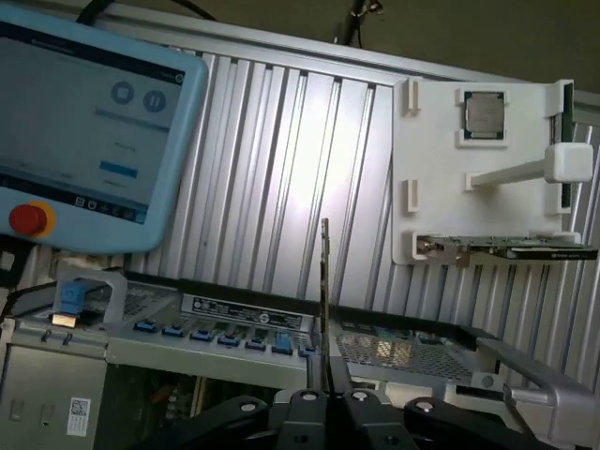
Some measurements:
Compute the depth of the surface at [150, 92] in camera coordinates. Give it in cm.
38.0
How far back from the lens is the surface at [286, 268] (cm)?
41.7
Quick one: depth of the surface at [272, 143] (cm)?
42.0
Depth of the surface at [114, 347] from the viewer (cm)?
24.5
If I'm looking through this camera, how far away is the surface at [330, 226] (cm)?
42.0
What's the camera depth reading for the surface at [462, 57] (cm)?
124.7
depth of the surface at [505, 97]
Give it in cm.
40.6
